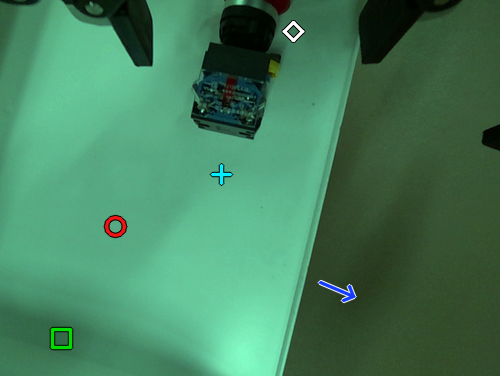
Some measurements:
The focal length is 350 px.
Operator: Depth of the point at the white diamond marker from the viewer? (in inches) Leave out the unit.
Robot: 8.3
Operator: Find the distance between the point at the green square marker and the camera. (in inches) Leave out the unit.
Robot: 7.5
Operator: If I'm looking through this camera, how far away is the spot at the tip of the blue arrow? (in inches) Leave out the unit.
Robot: 8.4
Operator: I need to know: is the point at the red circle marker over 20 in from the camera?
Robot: Nope
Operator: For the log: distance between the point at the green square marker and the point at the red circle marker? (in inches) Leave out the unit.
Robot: 2.7
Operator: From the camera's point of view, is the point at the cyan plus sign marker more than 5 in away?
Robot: Yep
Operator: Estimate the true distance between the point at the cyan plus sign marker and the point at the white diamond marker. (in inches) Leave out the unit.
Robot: 3.8
